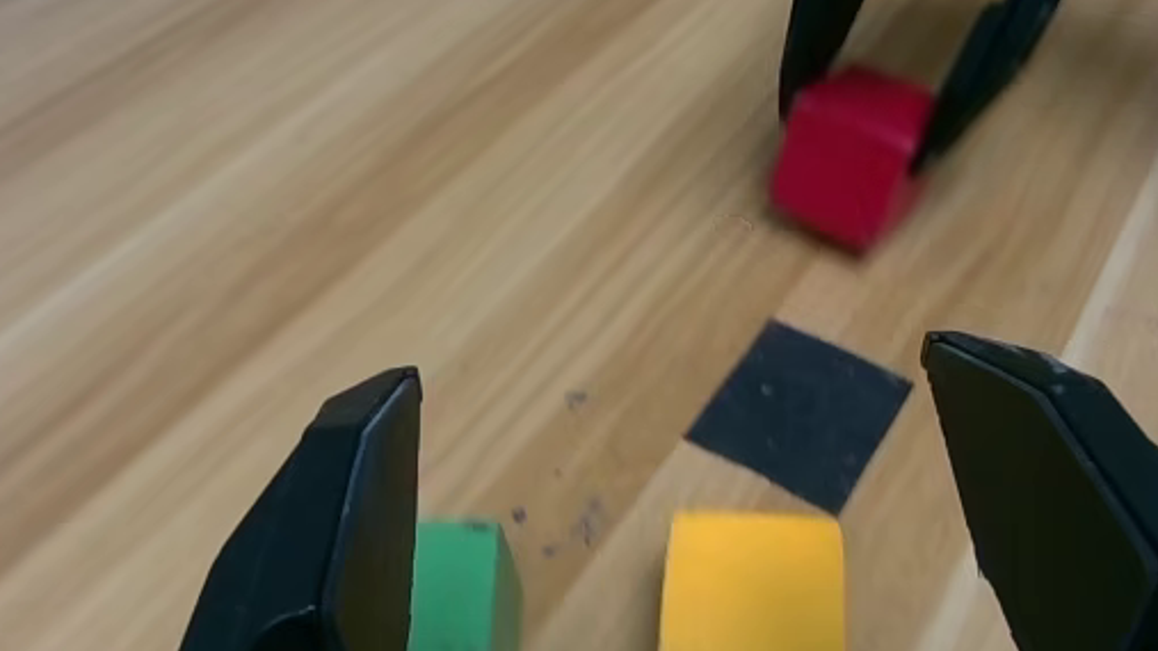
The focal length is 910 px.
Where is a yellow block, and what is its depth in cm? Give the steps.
Pixel: (752, 592)
Edge pixels: (658, 622), (846, 622)
Size in the image = 846 − 658 = 188 px
Physical size ≈ 3.9 cm
Depth = focal length × physical size ÷ size in the image = 910 × 3.9 ÷ 188 = 18.9 cm
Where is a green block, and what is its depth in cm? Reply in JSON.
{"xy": [453, 611], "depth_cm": 18.9}
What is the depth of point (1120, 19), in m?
0.373
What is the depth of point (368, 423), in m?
0.101
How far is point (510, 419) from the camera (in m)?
0.274
